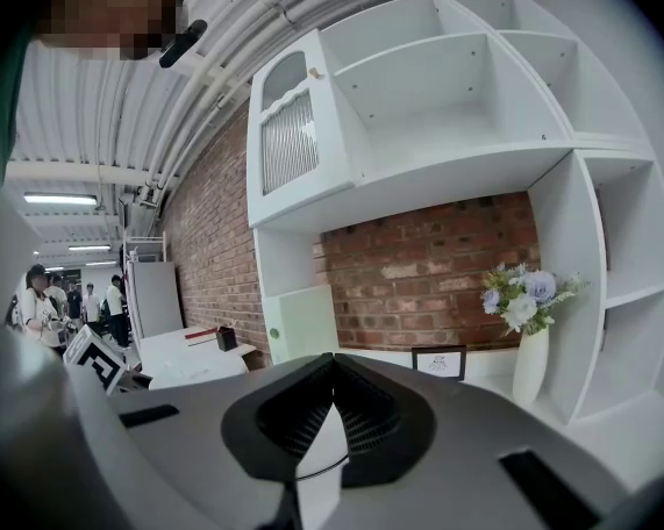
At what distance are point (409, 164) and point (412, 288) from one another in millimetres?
408

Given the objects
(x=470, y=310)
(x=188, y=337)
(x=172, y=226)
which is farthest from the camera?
(x=172, y=226)

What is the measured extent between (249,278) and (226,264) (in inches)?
12.01

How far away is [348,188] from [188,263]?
2014 mm

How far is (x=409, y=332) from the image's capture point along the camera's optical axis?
55.6 centimetres

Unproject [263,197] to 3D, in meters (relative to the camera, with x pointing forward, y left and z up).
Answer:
(0.406, 0.170, 0.170)

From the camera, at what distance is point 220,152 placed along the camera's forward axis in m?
1.203

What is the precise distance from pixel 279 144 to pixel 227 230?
0.941m

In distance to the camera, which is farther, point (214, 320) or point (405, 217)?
point (214, 320)

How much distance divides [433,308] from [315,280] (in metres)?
0.420

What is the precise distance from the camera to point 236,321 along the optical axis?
3.604ft

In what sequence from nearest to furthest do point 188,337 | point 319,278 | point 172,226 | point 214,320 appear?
1. point 319,278
2. point 188,337
3. point 214,320
4. point 172,226

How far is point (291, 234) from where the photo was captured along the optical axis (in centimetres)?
56.3

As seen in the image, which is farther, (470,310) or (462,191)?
(470,310)

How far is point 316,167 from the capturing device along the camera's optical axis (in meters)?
0.319

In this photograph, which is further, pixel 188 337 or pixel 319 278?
pixel 188 337

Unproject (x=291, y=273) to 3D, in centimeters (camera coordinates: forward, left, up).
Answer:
(54.0, 12.7, -2.7)

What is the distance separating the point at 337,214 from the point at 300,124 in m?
0.240

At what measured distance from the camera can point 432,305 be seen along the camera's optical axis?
51.8cm

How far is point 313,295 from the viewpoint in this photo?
510 millimetres

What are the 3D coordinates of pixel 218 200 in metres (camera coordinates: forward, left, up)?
(1.190, 0.886, 0.506)

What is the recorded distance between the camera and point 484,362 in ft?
1.205

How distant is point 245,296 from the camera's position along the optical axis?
1020 millimetres
